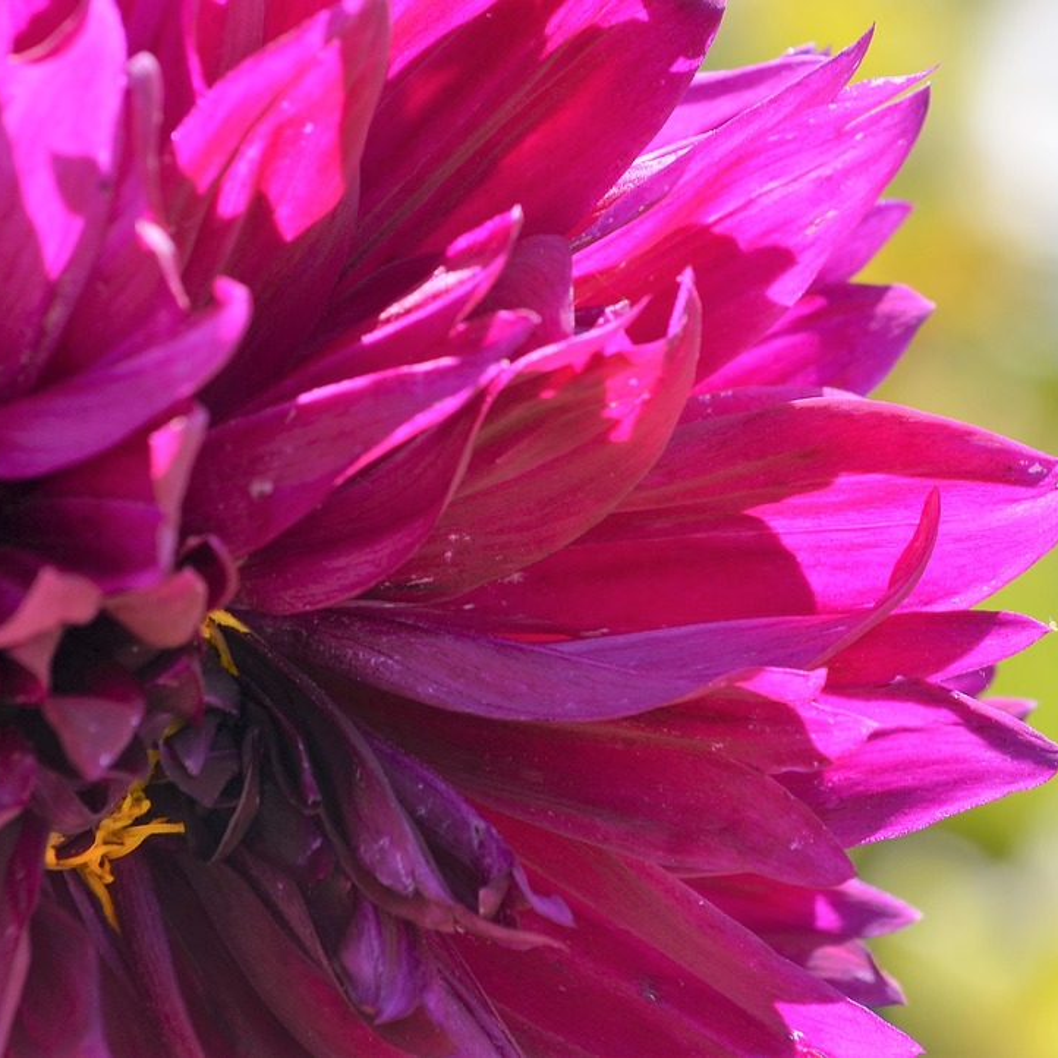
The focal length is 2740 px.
What distance separates the dark purple petal at x=627, y=794 from the camera? -> The depth is 8.0 inches.
what depth is the magenta petal at x=800, y=518 at -> Maybe 8.4 inches.
Give an estimate of the distance between the dark purple petal at x=627, y=794 and the magenta petal at x=800, y=518. -> Close to 1.0 inches.
